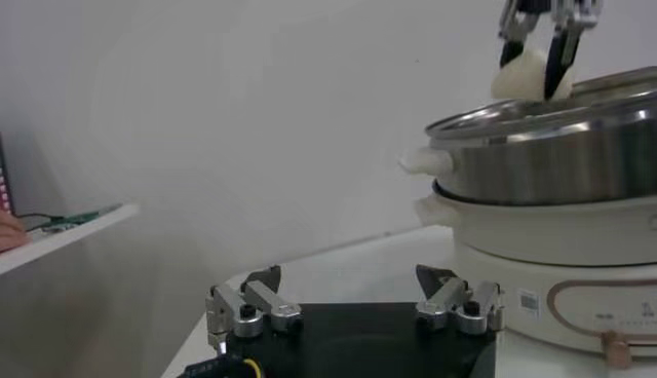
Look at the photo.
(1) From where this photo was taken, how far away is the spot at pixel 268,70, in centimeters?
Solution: 65.1 cm.
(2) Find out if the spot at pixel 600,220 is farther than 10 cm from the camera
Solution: Yes.
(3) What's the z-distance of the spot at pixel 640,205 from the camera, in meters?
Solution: 0.245 m.
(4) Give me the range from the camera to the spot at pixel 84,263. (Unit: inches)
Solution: 29.7 in.
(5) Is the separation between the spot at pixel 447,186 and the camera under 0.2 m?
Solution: No.
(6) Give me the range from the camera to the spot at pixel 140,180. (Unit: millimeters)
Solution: 707 mm.
